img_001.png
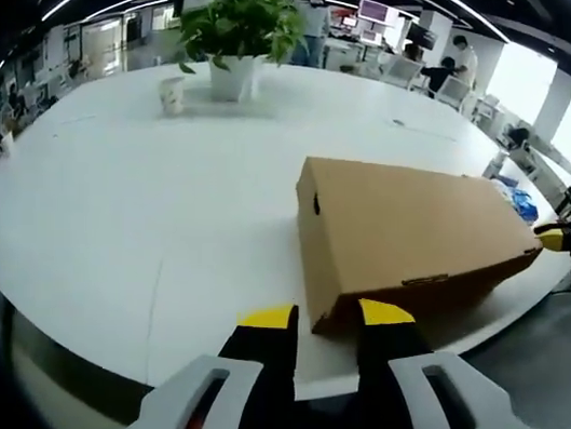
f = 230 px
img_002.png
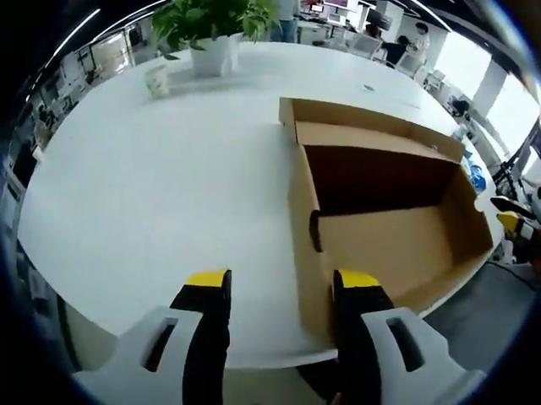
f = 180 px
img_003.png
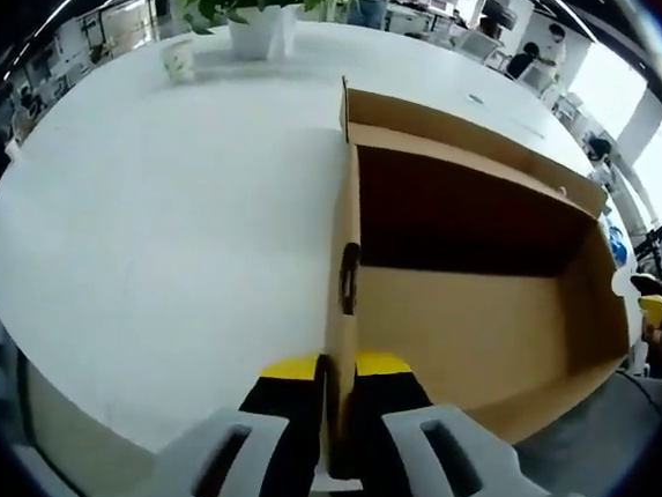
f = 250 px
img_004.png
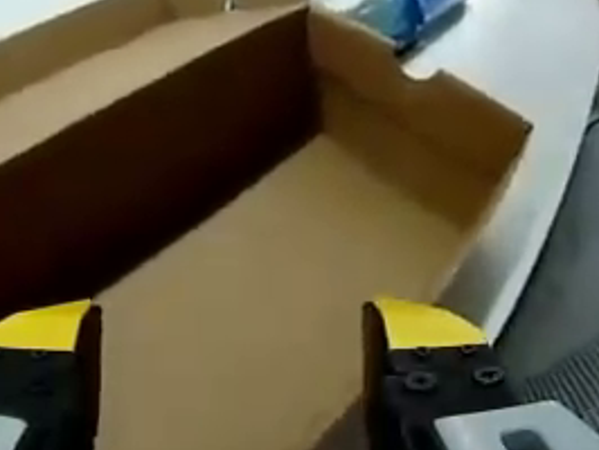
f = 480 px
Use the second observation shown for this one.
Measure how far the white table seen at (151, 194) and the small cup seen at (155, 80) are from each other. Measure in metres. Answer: ~0.327 meters.
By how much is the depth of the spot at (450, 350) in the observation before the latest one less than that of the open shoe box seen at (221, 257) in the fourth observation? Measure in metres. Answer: 0.106 meters.
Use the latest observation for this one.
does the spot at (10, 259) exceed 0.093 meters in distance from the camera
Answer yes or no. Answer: Yes.
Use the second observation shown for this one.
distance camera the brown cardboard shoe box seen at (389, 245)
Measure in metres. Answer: ~0.194 meters.
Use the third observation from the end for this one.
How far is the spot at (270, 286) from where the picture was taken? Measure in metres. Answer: ~0.167 meters.
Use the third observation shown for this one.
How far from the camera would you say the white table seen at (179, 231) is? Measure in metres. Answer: ~0.185 meters.
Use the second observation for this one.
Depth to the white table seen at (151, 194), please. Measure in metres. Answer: ~0.207 meters.
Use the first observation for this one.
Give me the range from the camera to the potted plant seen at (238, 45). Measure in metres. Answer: ~0.409 meters.
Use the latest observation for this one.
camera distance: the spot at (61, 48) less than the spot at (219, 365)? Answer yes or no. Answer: No.
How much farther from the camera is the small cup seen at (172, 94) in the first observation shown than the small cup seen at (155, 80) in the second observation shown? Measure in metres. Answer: 0.136 meters.
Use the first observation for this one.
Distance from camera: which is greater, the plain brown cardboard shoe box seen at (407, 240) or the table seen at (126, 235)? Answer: The table.
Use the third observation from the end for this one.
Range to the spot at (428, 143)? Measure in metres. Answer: ~0.251 meters.
